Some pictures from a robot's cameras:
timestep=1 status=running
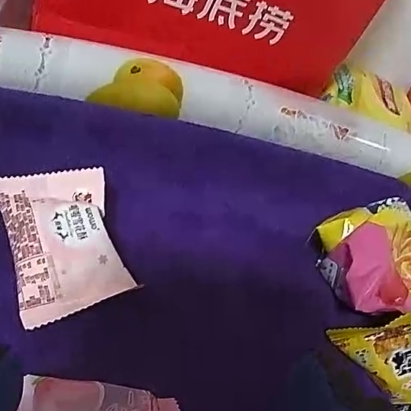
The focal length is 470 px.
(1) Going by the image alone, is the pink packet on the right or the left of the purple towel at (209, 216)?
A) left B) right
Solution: A
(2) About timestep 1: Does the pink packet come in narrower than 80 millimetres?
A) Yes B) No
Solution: A
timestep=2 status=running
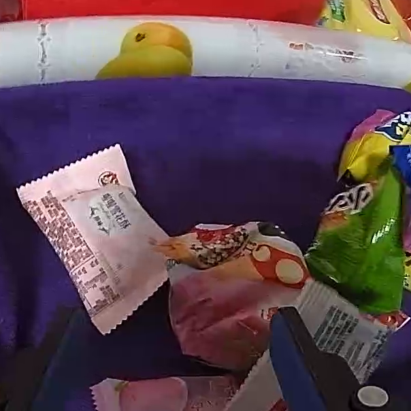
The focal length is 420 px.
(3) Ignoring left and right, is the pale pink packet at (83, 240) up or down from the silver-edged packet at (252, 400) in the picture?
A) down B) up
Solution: B
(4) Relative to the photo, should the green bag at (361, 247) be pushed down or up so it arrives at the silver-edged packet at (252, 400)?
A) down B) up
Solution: A
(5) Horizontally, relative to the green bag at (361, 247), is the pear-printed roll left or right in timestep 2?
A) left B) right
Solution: A
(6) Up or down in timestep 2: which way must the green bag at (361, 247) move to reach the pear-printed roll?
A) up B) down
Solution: A
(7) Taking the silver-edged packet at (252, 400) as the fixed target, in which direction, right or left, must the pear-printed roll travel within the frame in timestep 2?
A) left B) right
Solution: B
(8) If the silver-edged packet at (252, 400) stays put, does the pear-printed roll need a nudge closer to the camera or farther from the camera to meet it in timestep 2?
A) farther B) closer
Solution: B
